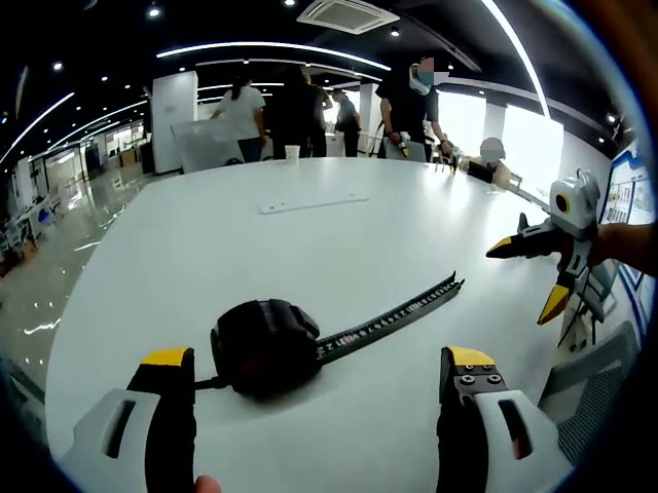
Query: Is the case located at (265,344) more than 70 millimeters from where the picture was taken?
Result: yes
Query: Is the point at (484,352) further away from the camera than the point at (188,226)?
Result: no
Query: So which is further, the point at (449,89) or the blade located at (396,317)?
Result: the point at (449,89)
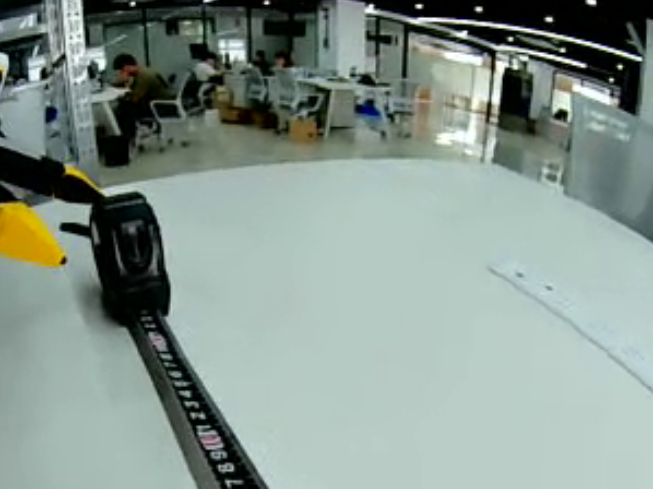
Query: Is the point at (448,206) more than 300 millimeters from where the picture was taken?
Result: yes
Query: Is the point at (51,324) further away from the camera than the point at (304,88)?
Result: no
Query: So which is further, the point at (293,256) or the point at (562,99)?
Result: the point at (562,99)
